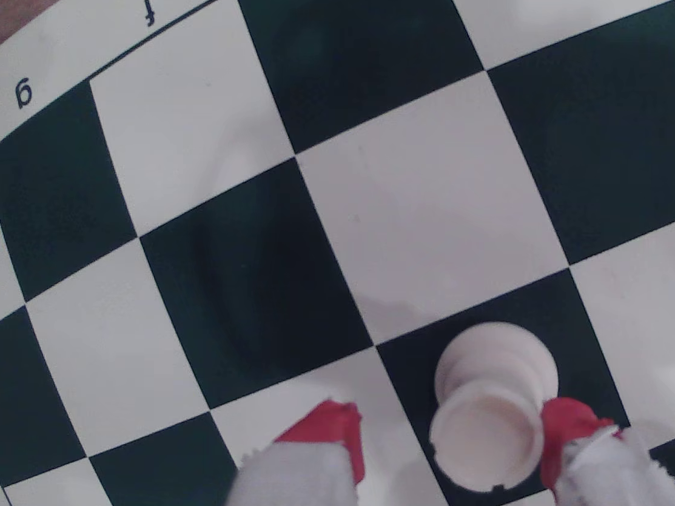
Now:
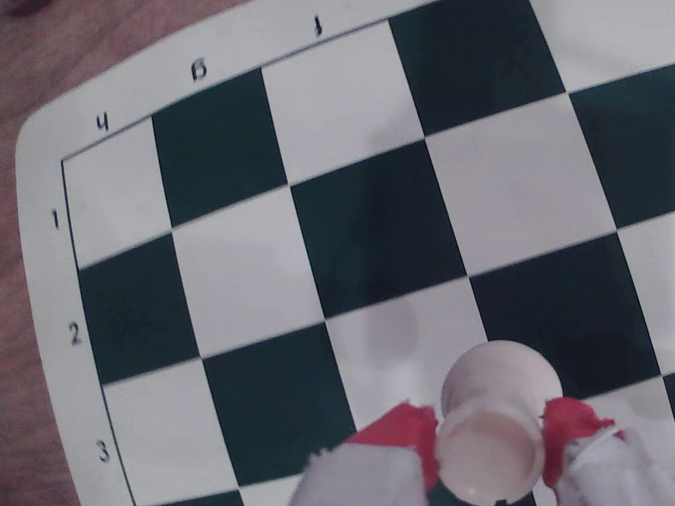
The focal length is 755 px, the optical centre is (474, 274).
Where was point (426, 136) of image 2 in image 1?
[296, 152]
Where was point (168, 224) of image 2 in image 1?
[20, 297]
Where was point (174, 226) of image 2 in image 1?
[28, 300]
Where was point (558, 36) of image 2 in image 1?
out of view
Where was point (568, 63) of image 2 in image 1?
[482, 27]
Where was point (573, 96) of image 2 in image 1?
[494, 73]
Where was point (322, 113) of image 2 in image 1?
[164, 134]
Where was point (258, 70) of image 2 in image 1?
[86, 84]
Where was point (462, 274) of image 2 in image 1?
[367, 343]
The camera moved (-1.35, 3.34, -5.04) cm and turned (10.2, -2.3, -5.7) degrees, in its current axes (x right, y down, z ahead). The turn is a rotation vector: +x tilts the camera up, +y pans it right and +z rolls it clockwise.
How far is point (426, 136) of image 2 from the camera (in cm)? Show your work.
In image 1: (296, 152)
Lens distortion: too large to triangulate
Depth ≈ 18.5 cm
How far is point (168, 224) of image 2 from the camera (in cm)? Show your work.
In image 1: (20, 297)
Lens distortion: too large to triangulate
Depth ≈ 19.1 cm
